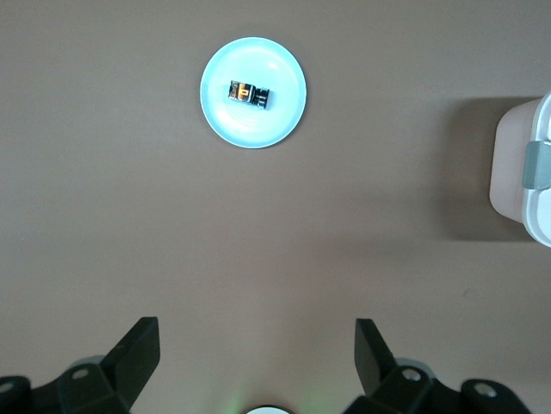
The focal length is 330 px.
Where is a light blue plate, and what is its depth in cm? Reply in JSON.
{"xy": [259, 62], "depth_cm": 57.7}
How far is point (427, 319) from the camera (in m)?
0.656
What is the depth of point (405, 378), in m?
0.103
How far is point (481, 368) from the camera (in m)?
0.670
